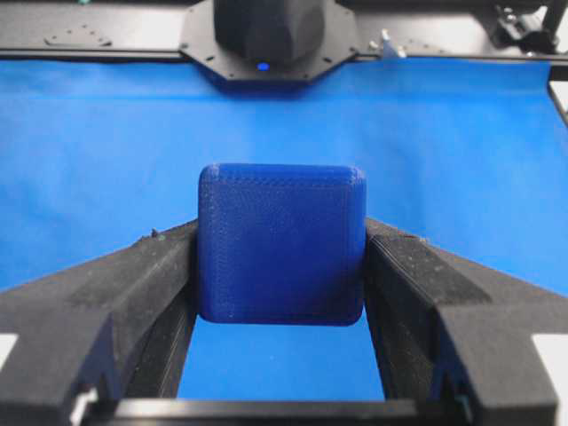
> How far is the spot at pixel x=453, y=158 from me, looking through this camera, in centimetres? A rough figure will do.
Close to 53 centimetres.
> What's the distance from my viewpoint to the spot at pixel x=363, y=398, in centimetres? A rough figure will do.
It's 37 centimetres away.
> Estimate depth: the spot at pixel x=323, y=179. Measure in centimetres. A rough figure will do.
Maybe 14 centimetres.
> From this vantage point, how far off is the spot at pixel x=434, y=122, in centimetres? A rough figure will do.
Its depth is about 56 centimetres.
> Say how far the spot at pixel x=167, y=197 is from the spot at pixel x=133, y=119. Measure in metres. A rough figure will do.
About 0.11 metres apart.
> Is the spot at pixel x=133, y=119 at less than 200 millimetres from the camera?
No
